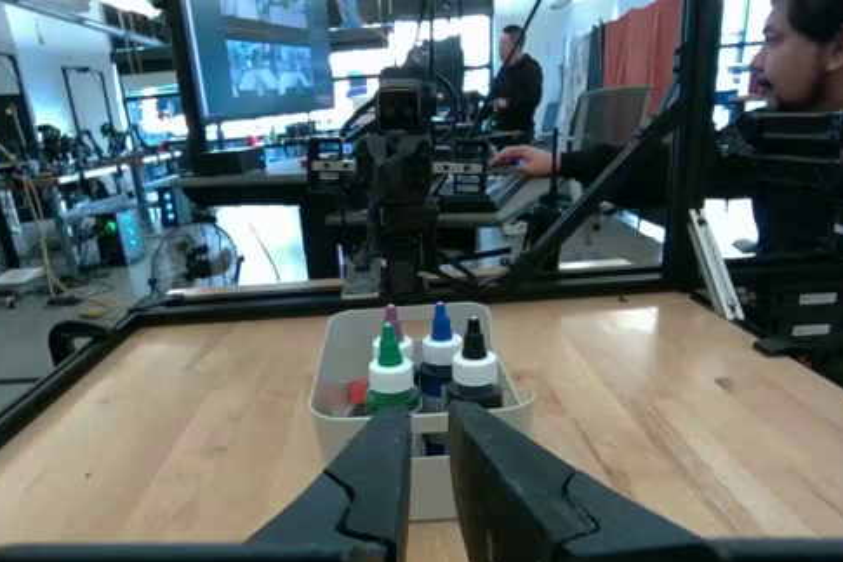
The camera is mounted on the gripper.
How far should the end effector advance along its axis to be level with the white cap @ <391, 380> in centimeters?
21.3
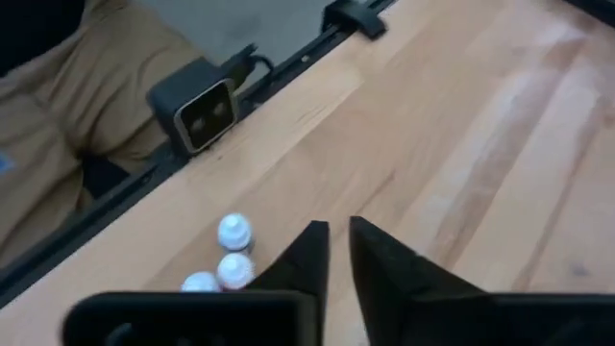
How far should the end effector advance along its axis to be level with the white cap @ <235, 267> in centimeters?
2.8
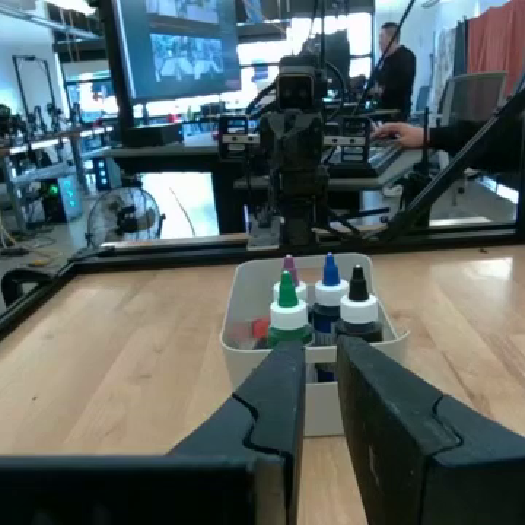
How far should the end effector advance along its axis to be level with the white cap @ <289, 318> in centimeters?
21.4
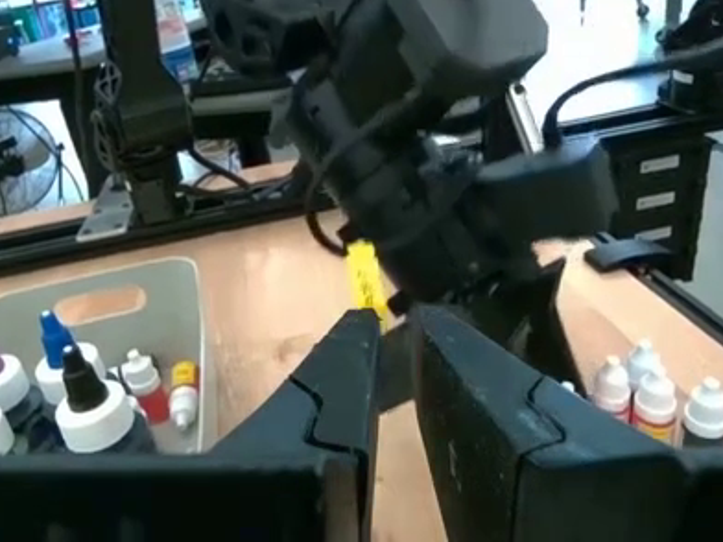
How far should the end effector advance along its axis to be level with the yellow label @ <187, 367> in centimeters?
21.8
